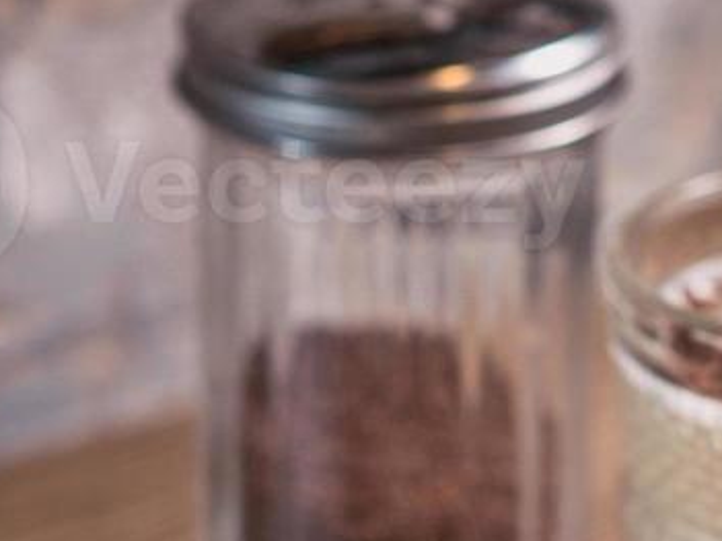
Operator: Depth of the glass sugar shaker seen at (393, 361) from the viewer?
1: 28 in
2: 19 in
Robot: 1
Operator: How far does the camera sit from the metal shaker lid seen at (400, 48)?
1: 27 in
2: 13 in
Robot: 1
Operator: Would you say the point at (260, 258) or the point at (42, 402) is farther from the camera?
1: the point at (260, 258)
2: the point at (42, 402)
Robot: 2
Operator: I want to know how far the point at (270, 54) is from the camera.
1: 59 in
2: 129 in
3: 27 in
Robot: 3
